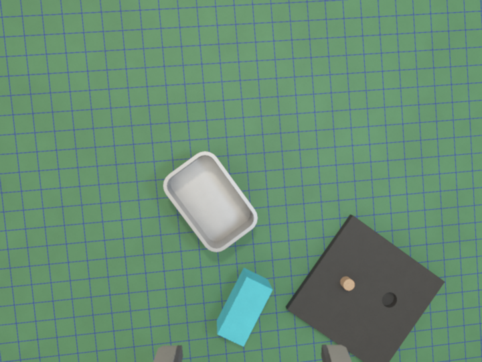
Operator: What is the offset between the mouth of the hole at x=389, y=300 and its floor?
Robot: About 0.008 m
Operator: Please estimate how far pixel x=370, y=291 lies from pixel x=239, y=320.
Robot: About 0.153 m
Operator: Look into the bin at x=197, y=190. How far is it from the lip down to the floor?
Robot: About 0.037 m
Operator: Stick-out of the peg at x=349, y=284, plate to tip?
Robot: About 0.011 m
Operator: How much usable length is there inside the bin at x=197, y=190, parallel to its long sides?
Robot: About 0.086 m
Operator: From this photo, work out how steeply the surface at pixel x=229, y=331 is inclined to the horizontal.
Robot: About 0°
